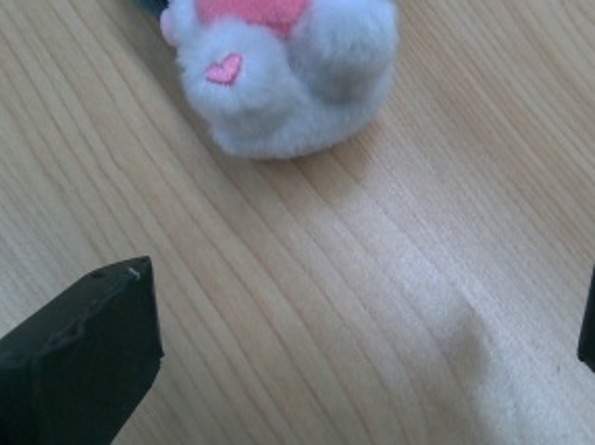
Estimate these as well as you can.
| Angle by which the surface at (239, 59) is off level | 8° |
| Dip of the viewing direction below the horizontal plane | 73° |
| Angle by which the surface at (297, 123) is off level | 64° |
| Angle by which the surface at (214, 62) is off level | 16° |
